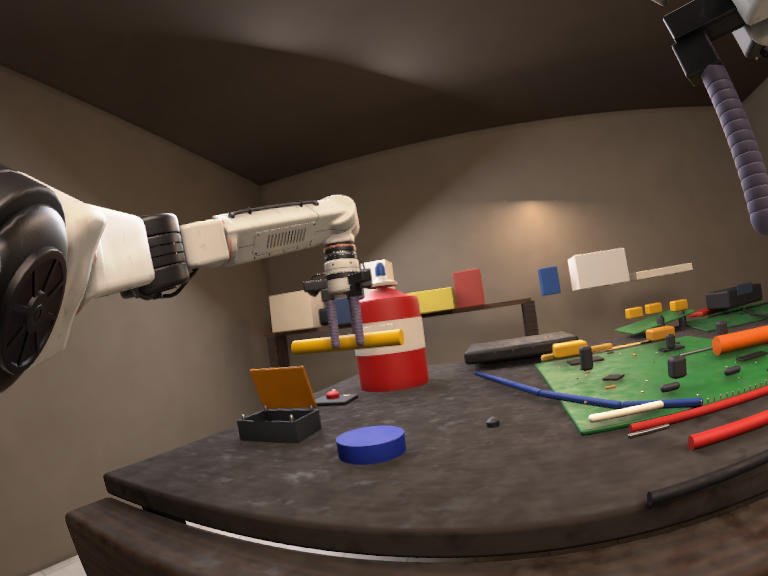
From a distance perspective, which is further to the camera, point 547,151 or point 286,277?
point 286,277

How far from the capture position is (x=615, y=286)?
8.537 feet

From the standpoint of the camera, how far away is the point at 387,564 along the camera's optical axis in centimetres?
39.5

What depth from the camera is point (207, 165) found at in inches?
110.43

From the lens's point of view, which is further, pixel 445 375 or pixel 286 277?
pixel 286 277

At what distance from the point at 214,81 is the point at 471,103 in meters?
1.790

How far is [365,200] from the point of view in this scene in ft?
10.630

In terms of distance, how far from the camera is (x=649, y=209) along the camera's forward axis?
8.309 ft

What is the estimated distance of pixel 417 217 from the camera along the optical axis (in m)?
3.098

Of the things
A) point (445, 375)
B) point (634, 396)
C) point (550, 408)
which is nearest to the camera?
point (634, 396)

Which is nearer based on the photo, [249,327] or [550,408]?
[550,408]

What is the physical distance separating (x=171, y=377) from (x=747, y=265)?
4607 millimetres

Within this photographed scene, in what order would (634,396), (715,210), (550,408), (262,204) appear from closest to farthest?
(634,396), (550,408), (715,210), (262,204)

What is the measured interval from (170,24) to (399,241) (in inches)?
91.63

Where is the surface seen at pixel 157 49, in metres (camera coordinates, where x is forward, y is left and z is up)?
(1.451, 1.174, 1.237)

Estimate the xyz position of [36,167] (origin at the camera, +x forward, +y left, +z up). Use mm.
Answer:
(1333, 1832, 635)

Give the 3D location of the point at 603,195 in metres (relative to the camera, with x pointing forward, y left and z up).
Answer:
(2.657, -1.775, 0.748)

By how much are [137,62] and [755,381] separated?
107.23 inches

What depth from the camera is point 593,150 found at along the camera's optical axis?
8.824 ft

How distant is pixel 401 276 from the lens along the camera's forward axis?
311.0 cm

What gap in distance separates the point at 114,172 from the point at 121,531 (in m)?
2.213

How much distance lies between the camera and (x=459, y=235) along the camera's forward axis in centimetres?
299.0

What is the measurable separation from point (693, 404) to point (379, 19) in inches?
79.38
